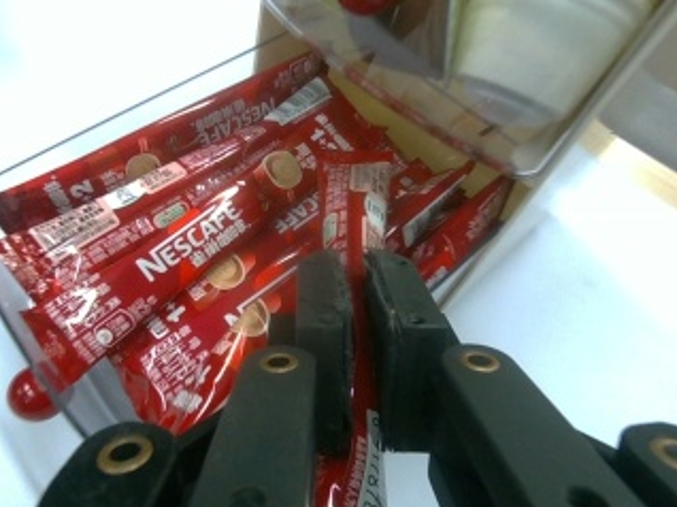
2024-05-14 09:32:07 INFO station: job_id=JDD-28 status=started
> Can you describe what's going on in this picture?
A black gripper is reaching into a clear plastic drawer filled with red Nescafé coffee sachets and has one of them between its fingers. Another clear compartment with a whitish container in it is partly visible at the top right, and the surface around it is bright white.
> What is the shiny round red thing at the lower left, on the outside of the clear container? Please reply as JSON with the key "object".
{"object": "knob"}
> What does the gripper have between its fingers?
A red stick-shaped sachet
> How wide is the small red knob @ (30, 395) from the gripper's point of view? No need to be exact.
Around 1 centimetre
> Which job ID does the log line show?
The log line shows job ID JDD-28.
